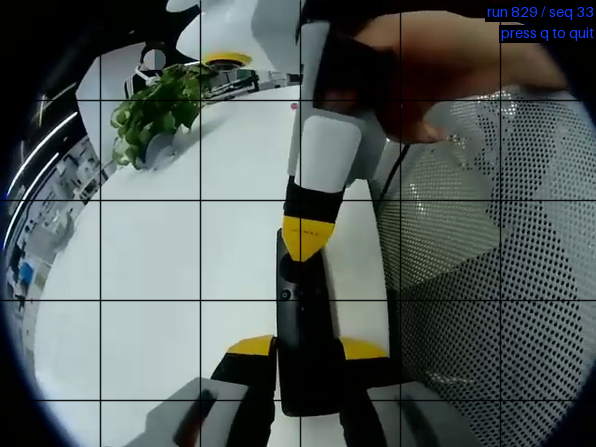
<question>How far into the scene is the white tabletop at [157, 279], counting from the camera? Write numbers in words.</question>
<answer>seventeen centimetres</answer>
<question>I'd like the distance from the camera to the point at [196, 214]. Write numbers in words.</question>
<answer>twenty-three centimetres</answer>
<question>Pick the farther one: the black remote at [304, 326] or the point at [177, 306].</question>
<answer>the point at [177, 306]</answer>
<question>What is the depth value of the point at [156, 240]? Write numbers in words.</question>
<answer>twenty-one centimetres</answer>
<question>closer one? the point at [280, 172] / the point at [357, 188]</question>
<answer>the point at [357, 188]</answer>
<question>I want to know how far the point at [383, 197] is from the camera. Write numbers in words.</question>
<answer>twenty-one centimetres</answer>
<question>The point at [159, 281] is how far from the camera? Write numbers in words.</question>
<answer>seventeen centimetres</answer>
